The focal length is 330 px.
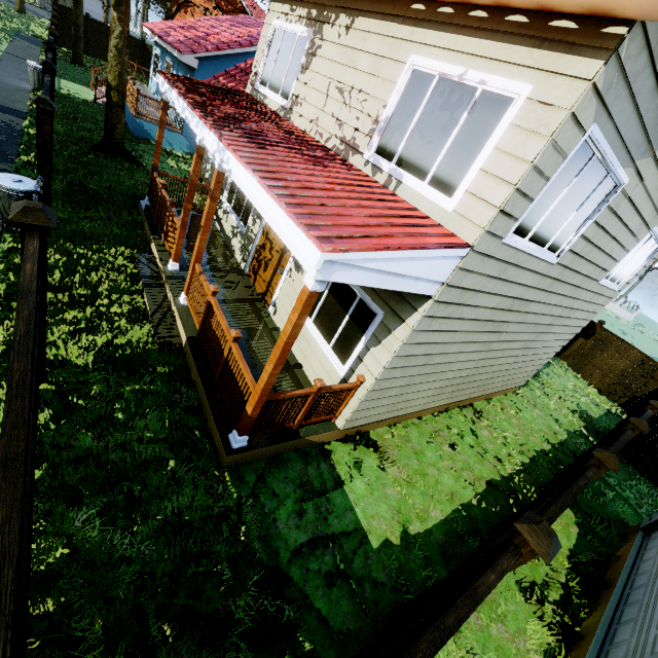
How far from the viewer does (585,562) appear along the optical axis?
6199mm

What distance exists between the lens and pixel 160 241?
25.7 ft

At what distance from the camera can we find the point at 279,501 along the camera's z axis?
455 cm

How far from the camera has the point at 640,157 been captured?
4.42m

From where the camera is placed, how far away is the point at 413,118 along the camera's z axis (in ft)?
15.1

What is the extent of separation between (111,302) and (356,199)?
481 cm

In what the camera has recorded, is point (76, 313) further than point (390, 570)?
Yes

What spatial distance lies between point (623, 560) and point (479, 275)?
639 cm

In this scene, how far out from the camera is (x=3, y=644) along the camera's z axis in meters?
1.27

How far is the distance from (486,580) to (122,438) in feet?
14.0

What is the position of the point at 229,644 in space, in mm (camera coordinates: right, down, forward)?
(-977, 3104, 3240)

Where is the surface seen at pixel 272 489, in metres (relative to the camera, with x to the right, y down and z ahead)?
(-0.79, 2.27, 4.64)

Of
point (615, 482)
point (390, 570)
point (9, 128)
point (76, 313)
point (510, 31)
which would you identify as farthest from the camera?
point (9, 128)

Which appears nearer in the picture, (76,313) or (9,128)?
(76,313)

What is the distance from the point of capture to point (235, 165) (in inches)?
163

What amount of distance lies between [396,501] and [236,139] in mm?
6090

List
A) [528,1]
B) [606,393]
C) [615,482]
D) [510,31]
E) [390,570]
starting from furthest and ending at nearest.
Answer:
[606,393] > [615,482] > [390,570] > [510,31] > [528,1]

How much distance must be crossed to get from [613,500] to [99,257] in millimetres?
13337

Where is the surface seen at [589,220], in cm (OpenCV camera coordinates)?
(394, -164, 497)

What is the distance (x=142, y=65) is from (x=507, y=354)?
127 ft

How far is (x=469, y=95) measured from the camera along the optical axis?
13.0 ft

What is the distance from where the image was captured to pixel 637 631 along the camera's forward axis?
425 centimetres

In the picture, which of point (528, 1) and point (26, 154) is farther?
point (26, 154)
